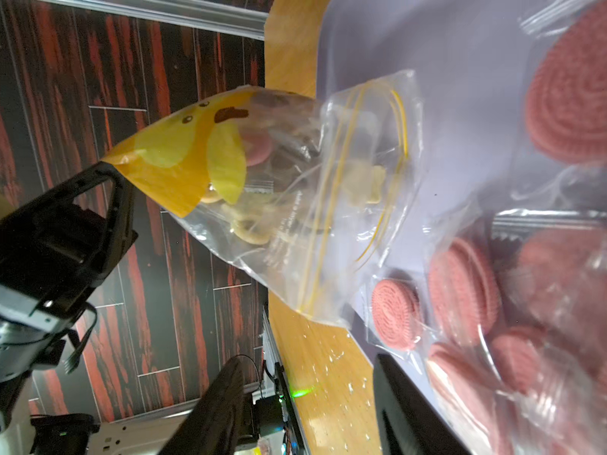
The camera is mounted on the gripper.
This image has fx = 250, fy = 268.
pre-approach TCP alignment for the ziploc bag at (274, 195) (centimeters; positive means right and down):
-1.8, -3.5
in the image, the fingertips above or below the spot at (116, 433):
above
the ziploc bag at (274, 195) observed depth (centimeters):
15.2
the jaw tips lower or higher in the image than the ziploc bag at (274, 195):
lower
